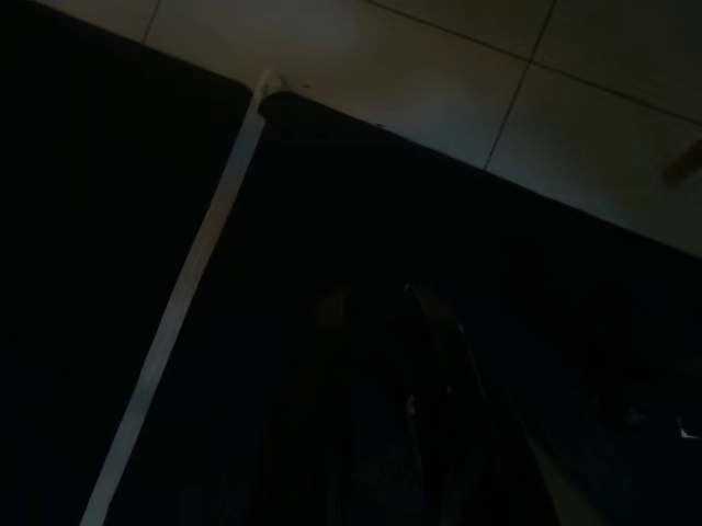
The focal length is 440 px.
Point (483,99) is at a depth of 0.66 m.
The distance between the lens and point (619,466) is 0.64 m.
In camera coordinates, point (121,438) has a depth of 0.67 m.
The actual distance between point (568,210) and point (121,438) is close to 0.76 m.
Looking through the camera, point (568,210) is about 0.65 m away.
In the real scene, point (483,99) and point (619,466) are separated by 0.58 m, point to point.
